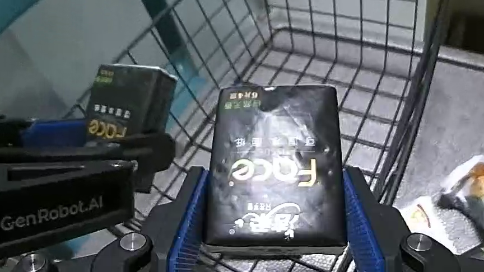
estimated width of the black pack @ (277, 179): 0.05 m
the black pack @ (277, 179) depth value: 0.11 m
